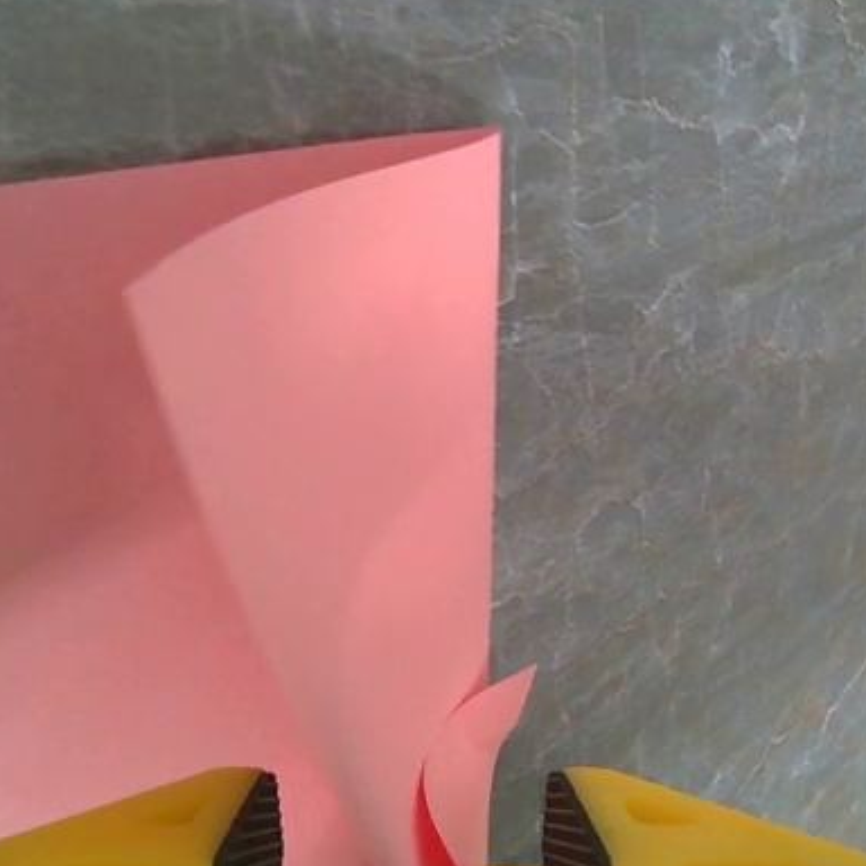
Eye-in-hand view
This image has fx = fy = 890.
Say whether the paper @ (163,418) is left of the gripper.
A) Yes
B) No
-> A
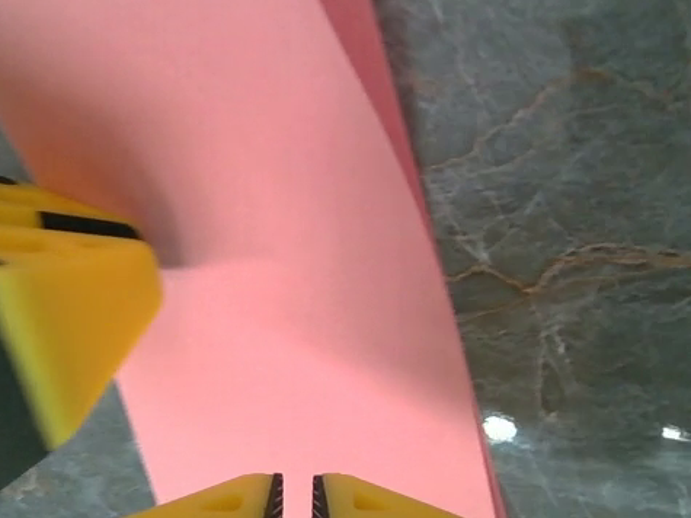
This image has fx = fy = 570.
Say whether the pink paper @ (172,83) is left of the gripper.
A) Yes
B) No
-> A
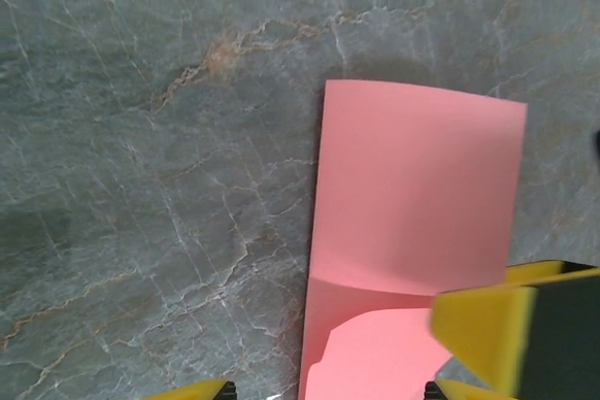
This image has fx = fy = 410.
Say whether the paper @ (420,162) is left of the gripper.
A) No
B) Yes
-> A
